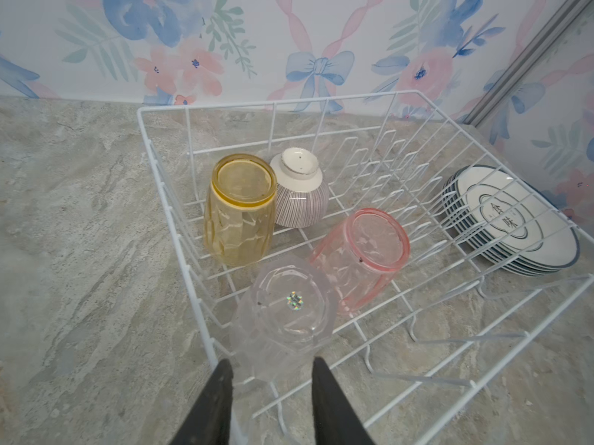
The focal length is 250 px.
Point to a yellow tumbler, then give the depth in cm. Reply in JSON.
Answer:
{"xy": [240, 208], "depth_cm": 21.4}

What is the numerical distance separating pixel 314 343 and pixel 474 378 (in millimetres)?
261

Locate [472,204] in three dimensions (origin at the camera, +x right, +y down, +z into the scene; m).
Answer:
(0.306, -0.029, 0.475)

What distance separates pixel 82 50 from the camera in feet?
1.178

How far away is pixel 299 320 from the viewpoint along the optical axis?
17.7 centimetres

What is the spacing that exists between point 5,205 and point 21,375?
0.188 m

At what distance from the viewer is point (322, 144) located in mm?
493

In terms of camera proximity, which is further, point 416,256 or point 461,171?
point 461,171

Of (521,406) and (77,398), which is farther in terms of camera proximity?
(521,406)

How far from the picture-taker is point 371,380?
0.277 meters

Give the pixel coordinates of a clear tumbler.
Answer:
(283, 308)

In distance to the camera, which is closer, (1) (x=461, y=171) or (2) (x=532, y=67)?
(1) (x=461, y=171)

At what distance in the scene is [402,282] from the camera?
36.4cm

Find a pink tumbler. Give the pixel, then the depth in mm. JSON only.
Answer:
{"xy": [360, 258], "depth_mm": 220}

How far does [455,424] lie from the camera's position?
10.99 inches

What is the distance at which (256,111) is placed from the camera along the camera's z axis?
49.4 centimetres

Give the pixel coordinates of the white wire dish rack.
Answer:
(273, 104)

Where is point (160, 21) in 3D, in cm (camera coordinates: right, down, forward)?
(-21.0, -28.7, 36.9)

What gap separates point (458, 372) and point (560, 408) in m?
0.131

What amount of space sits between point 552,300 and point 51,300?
0.672m

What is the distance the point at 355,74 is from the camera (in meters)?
0.552

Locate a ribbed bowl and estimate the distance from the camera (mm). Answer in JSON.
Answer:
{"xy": [301, 188], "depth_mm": 303}
